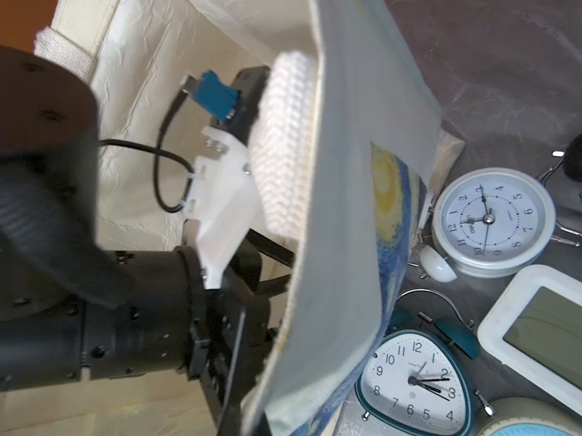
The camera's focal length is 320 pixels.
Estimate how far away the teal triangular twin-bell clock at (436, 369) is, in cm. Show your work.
Actual size ≈ 9.3 cm
Endpoints: (405, 431), (462, 321)
Size in pixels = √((462 − 405)² + (431 − 321)²) = 124 px
Distance = focal length × actual size ÷ size in pixels = 320 × 9.3 ÷ 124 = 24.0 cm
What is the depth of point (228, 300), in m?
0.141
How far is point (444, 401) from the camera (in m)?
0.253
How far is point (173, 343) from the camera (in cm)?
14.9
